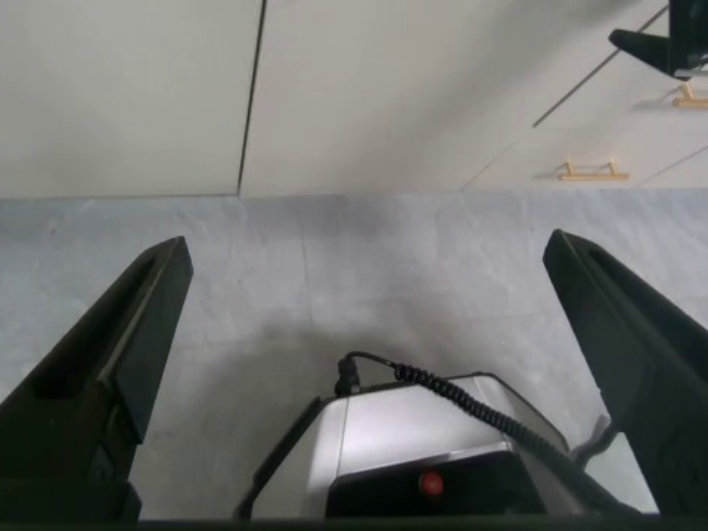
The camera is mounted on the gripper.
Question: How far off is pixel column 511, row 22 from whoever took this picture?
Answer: 20.1 inches

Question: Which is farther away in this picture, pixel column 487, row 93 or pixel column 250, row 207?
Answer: pixel column 250, row 207

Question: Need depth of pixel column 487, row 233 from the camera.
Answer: 40.4 inches

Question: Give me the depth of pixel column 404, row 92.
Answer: 23.6 inches

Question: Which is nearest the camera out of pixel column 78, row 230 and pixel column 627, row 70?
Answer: pixel column 627, row 70

